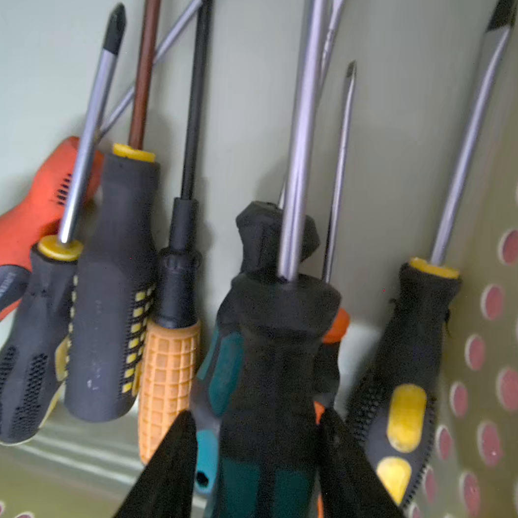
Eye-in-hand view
Operator: How far do the fingertips need to slide left or right to match up with the long-shafted screwdriver near x=172, y=348 in cm? Count right as positive.
Robot: -3.3
Operator: Along the approach axis only, how far from the fingertips to the long-shafted screwdriver near x=172, y=348 in cm?
Robot: 2.7
Operator: How far should the fingers shift up or down, in the wrist frame, to be in line with the long-shafted screwdriver near x=172, y=348 in cm? Positive means down.
Robot: -0.5
